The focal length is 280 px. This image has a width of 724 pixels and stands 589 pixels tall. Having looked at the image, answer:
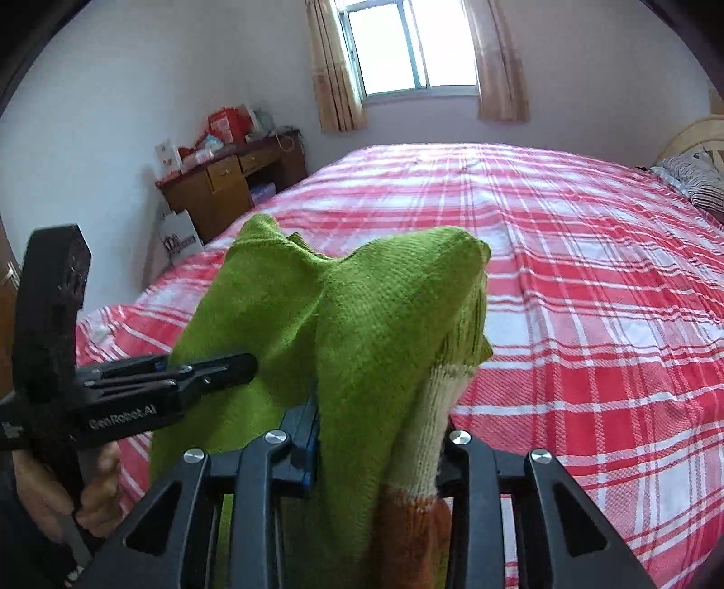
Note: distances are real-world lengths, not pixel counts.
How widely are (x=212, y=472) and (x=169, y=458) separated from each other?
0.113 meters

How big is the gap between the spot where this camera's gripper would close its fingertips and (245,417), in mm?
67

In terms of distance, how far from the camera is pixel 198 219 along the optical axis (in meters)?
1.503

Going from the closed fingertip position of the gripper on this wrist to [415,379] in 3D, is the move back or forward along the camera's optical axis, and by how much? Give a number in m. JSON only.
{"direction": "back", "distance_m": 0.054}

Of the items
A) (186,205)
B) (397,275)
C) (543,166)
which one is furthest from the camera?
(186,205)

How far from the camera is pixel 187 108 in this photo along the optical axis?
1367 mm

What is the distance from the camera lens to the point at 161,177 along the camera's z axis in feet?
4.537

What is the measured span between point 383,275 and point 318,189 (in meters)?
0.634

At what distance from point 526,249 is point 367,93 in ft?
6.858

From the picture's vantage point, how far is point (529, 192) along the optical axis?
1.397 feet

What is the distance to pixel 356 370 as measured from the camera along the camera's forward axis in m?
0.077

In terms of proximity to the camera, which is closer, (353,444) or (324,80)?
(353,444)

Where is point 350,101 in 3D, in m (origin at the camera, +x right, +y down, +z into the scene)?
(-0.096, -1.531, 1.605)

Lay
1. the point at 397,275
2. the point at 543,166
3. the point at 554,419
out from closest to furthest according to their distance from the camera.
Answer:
the point at 397,275, the point at 554,419, the point at 543,166

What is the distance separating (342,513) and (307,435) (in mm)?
27

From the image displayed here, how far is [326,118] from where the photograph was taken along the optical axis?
1.735m

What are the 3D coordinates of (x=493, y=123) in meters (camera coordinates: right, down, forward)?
(0.907, -1.314, 1.449)

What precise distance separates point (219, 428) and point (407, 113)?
7.098ft

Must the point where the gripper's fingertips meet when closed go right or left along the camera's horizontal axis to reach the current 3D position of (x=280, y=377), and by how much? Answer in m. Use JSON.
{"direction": "left", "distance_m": 0.044}

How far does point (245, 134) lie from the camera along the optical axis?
174.8 centimetres

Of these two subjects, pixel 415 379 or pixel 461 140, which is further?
pixel 461 140

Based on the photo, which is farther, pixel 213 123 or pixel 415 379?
pixel 213 123

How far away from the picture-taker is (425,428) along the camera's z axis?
0.073 meters

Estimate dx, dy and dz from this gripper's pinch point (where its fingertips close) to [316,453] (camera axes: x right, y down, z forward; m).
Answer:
(-0.015, 0.006, -0.054)

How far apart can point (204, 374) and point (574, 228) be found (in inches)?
17.85

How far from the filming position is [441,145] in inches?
40.82

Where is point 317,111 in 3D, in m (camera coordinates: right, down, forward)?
(-0.367, -1.603, 1.789)
